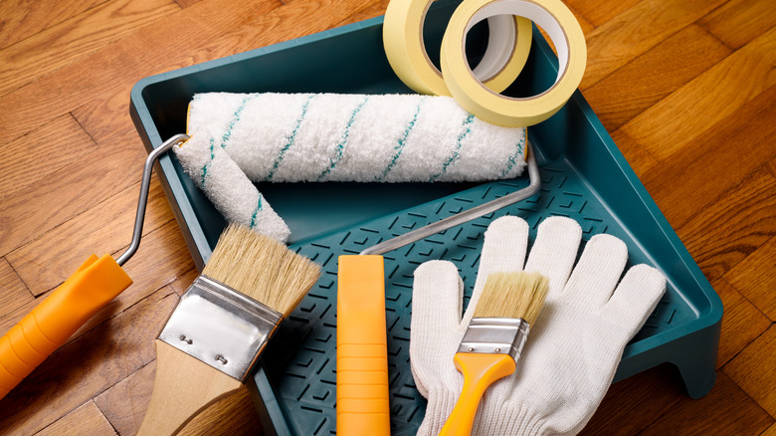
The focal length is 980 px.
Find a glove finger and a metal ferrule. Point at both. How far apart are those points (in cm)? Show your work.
Glove finger: at (434, 324), depth ≈ 63.3 cm
Metal ferrule: at (220, 327), depth ≈ 59.5 cm
Offset in the image plane ≈ 13.2 cm
Depth offset = 63.3 − 59.5 = 3.8 cm
Total distance = √(offset in the image plane² + depth offset²) = √(13.2² + 3.8²) = 13.7 cm
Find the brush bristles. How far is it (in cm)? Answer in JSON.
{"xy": [261, 269], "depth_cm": 61.2}
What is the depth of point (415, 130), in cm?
70.3
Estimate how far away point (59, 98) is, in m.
0.785
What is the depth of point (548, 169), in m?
0.748
